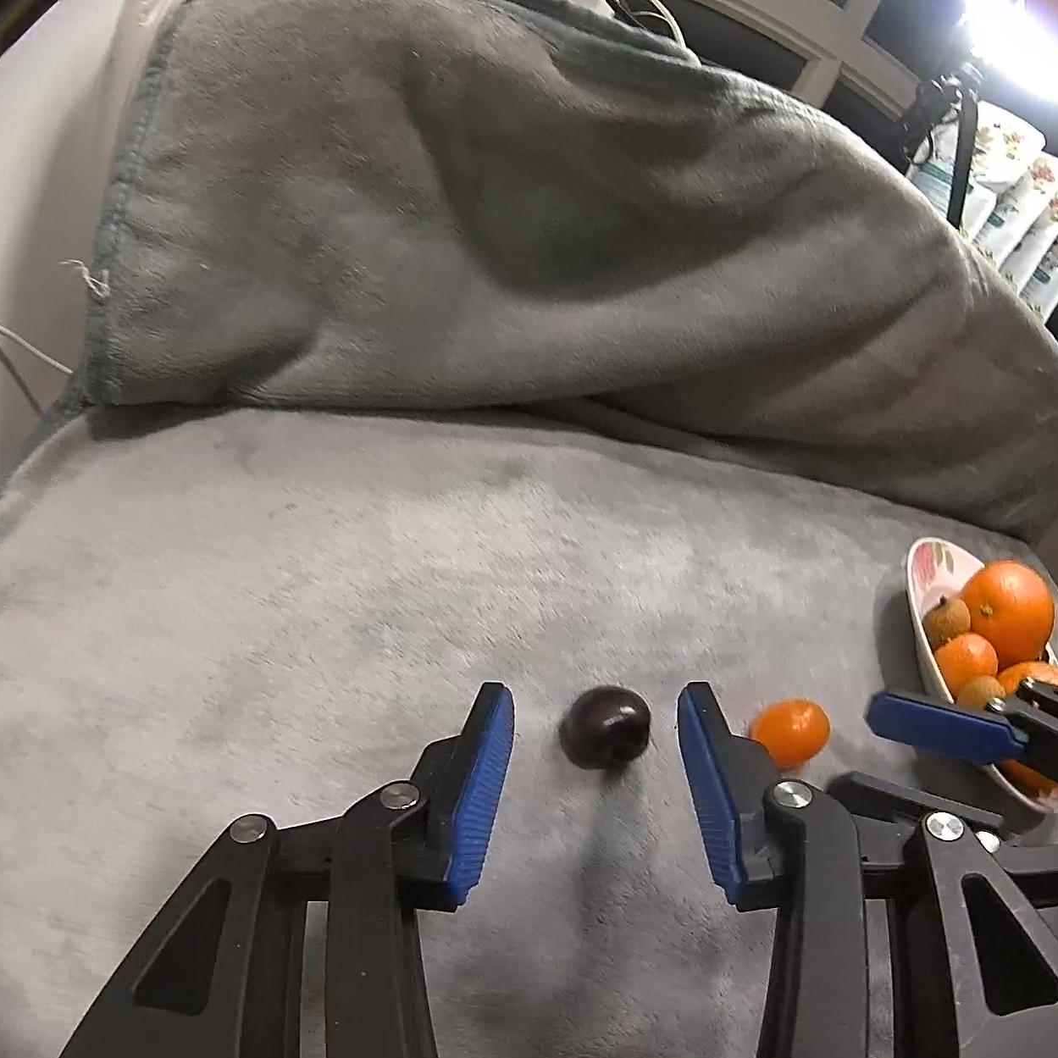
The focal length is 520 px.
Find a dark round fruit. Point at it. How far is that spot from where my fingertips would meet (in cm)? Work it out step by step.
Where the fingertips would meet: pixel (595, 698), depth ≈ 13.1 cm
Dark round fruit: pixel (605, 727), depth ≈ 13.9 cm
Forward = object depth − fingertip depth = 13.9 − 13.1 = 0.8 cm
Right of the fingertips ≈ 0.3 cm
Down from the fingertips ≈ 1.1 cm
Total distance = √(forward² + right² + down²) = √(0.8² + 0.3² + 1.1²) = 1.4 cm
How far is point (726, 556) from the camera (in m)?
0.23
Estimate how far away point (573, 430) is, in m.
0.24
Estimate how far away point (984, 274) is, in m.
0.22
